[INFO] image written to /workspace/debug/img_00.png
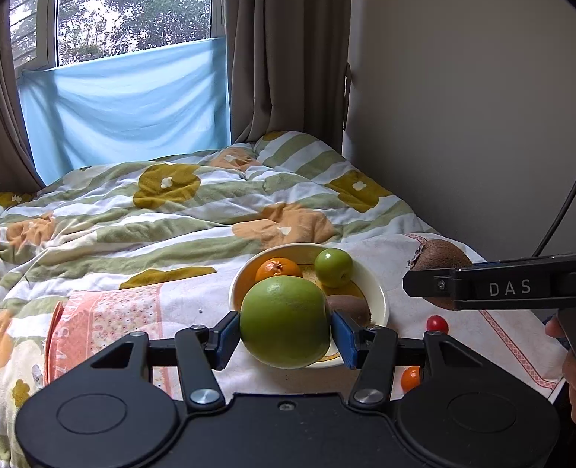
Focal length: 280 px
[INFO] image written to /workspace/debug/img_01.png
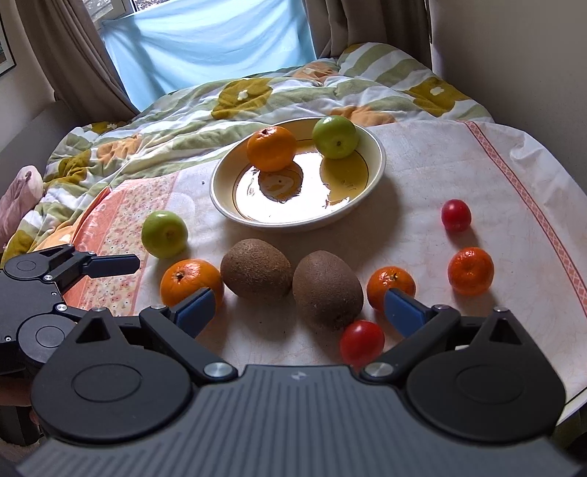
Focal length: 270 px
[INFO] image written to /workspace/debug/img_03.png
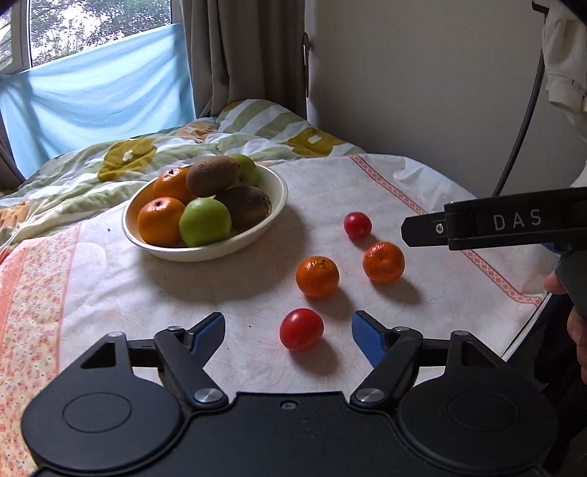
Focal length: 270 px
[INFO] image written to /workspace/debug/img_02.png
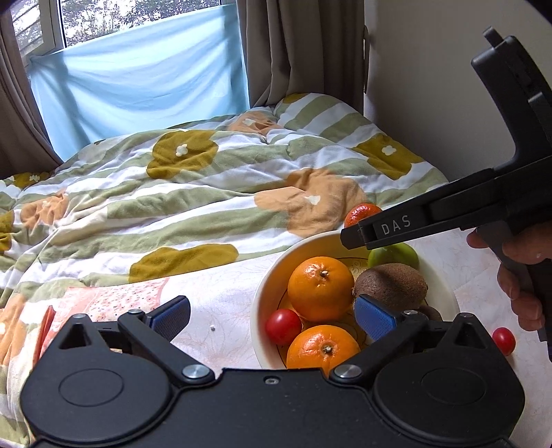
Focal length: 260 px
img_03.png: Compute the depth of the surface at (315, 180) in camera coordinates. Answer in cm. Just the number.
40.5
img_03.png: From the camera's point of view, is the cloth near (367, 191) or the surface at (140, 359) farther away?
cloth near (367, 191)
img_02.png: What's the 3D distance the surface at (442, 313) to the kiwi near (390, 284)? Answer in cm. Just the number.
9.4
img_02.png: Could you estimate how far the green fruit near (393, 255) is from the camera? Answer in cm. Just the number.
22.6
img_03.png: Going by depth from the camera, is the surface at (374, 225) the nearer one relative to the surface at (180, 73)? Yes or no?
yes
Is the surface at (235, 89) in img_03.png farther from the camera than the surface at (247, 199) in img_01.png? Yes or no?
yes
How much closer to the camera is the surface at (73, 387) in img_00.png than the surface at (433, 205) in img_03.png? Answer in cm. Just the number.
29.8
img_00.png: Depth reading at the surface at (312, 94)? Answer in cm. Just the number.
132.8
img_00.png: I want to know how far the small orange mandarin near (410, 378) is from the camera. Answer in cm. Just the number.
25.3
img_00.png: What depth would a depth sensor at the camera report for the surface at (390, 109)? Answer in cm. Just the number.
112.6
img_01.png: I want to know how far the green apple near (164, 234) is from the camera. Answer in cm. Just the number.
26.5
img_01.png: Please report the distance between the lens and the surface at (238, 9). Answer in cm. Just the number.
110.7
